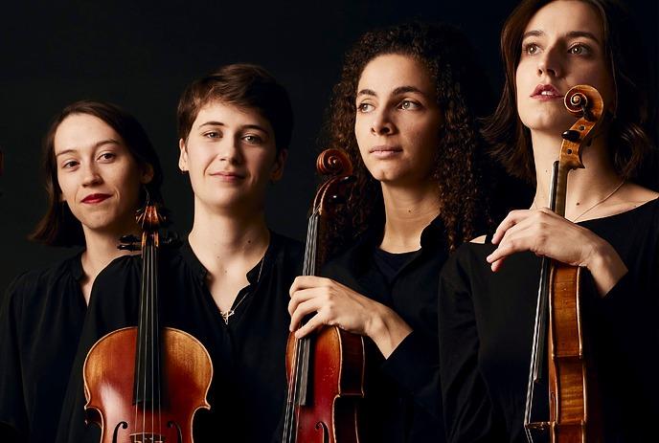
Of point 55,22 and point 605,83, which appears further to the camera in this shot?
point 55,22

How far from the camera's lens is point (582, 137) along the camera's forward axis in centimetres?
300

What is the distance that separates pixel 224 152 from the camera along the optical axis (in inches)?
161

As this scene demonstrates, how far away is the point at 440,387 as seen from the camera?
3.52m

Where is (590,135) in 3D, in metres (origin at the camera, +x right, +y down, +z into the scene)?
(0.40, -0.13, 3.00)

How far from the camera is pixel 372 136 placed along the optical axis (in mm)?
3750

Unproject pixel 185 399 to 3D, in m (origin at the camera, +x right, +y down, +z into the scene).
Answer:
(-0.28, 0.34, 3.79)

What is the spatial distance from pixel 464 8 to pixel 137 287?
68.4 inches

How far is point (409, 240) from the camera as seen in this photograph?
151 inches

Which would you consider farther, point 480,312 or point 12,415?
point 12,415

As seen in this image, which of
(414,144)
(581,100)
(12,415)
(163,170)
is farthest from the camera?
(163,170)

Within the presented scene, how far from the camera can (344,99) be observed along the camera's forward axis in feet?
13.6

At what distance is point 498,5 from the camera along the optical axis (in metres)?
5.49

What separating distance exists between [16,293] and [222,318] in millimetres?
826

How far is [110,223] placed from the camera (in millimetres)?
4503

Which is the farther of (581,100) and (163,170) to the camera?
(163,170)

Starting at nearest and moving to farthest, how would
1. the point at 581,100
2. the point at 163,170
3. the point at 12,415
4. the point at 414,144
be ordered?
the point at 581,100
the point at 414,144
the point at 12,415
the point at 163,170

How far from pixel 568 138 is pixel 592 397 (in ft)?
1.38

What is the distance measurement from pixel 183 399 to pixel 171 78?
6.63 feet

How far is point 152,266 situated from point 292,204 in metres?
1.37

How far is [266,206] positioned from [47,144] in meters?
0.81

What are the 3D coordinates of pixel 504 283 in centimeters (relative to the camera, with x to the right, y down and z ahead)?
(29, 10, 330)

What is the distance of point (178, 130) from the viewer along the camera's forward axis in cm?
438
